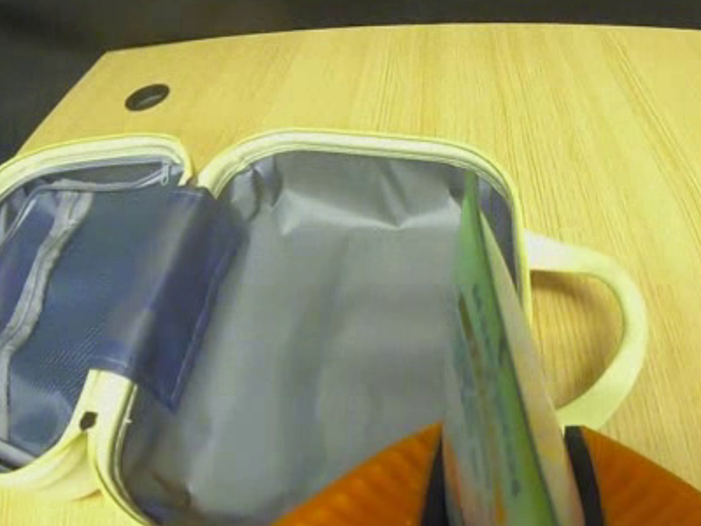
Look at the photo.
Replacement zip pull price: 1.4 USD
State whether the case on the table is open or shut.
The case is open.

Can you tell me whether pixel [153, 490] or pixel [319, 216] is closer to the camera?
pixel [153, 490]

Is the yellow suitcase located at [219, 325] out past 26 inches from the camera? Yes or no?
No

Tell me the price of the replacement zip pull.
1.4 USD

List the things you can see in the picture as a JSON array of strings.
["pale yellow case with a handle", "grey lining", "dark blue mesh pocket", "thin green and white packet", "orange gripper fingers", "light wooden tabletop", "round black hole in the tabletop"]

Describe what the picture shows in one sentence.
An orange gripper holds a thin green and white item over a pale yellow case with a grey lining on a wooden table.

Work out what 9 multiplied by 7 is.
9 multiplied by 7 is 63.

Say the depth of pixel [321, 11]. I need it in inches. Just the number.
24.5

